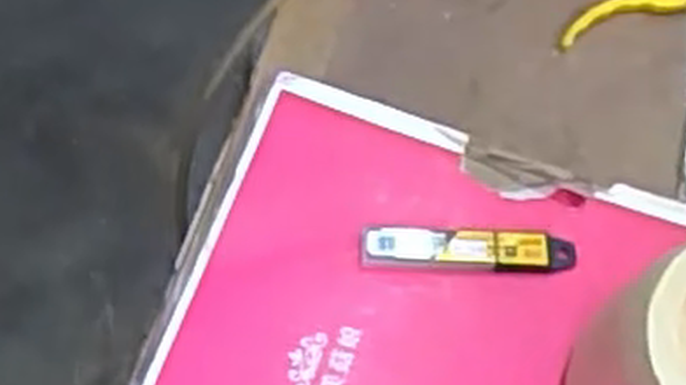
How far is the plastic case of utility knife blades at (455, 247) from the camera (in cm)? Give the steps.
Edges: (361, 247), (575, 254)
True size ≈ 13.0 cm
Size in the image = sqrt((575 - 361)^2 + (254 - 247)^2) = 214 px
Focal length ≈ 1180 px
Distance = focal length * true size / size in the image = 1180 * 13.0 / 214 = 71.7 cm
